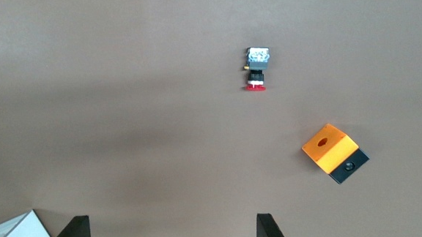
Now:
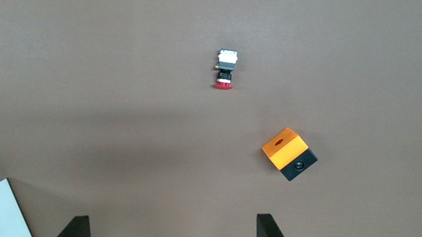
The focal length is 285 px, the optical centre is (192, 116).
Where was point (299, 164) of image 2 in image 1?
[349, 166]
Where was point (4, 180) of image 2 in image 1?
[31, 213]
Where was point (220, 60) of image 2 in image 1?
[250, 60]
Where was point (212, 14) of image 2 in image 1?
[235, 8]
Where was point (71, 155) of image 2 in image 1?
[97, 178]
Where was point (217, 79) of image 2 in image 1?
[248, 81]
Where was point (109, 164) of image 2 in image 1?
[139, 184]
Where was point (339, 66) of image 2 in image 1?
[383, 50]
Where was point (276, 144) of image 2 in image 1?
[320, 144]
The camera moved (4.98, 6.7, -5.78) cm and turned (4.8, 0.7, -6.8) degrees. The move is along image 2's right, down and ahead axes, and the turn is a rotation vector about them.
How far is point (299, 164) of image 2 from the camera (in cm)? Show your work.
In image 1: (349, 166)
Lens distortion: small
Without the rotation = (349, 166) rotated by (-4.8, -0.7, 6.8) degrees = (339, 209)
Shift in y = 209 − 164 = 45 px
Pixels from centre = 209 − 116 = 93 px
Depth = (focal length × move down − pixels from centre × move ahead) / shift = (285 × 6.7 − 93 × (-5.78)) / 45 = (1909.5 − (-537.54)) / 45 = 2447.04 / 45 = 54.4 cm
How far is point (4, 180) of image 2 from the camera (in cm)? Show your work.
In image 1: (31, 213)
Lens distortion: small
Without the rotation = (31, 213) rotated by (-4.8, -0.7, 6.8) degrees = (9, 220)
Shift in y = 220 − 180 = 40 px
Pixels from centre = 220 − 116 = 104 px
Depth = (focal length × move down − pixels from centre × move ahead) / shift = (285 × 6.7 − 104 × (-5.78)) / 40 = (1909.5 − (-601.12)) / 40 = 2510.62 / 40 = 62.8 cm
